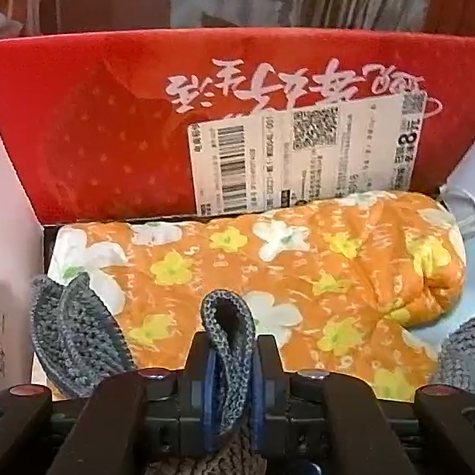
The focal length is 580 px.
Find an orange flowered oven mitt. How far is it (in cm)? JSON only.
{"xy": [333, 279], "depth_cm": 26.8}
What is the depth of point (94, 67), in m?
0.243
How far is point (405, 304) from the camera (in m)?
0.261
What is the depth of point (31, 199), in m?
0.286
